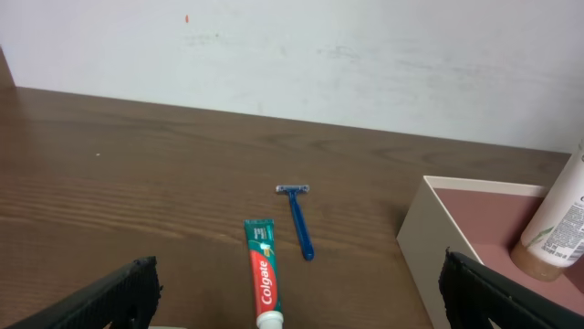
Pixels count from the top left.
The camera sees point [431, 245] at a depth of 10.8 in.
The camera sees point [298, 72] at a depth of 22.4 in.
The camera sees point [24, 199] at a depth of 13.3 in.
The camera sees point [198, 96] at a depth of 23.6 in.
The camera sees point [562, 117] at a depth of 23.9 in.
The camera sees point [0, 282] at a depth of 9.9 in.
